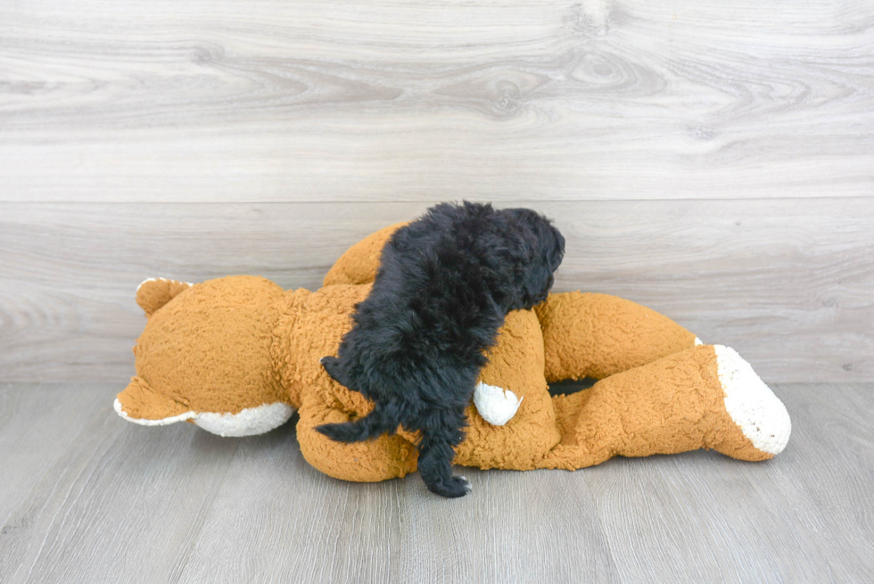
1. Looking at this photo, what's the depth of the black puppy?
Approximately 69.7 cm.
2. Looking at this photo, what's the depth of the brown stuffed animal?
Approximately 78.7 cm.
3. Looking at this photo, what's the depth of the point at <342, 84>?
Approximately 90.4 cm.
4. Looking at this photo, what's the depth of the point at <668, 117>?
Approximately 90.8 cm.
5. Looking at this photo, what's the depth of the point at <337, 35>?
Approximately 89.2 cm.
6. Looking at this photo, what's the depth of the point at <819, 212>?
Approximately 93.4 cm.
7. In the actual world, the brown stuffed animal at <511, 407> is how far from the black puppy at <439, 324>?
Straight line: 14.8 cm.
8. Between the point at <342, 84> and the point at <819, 212>, how far is it?
Roughly 60.8 cm.
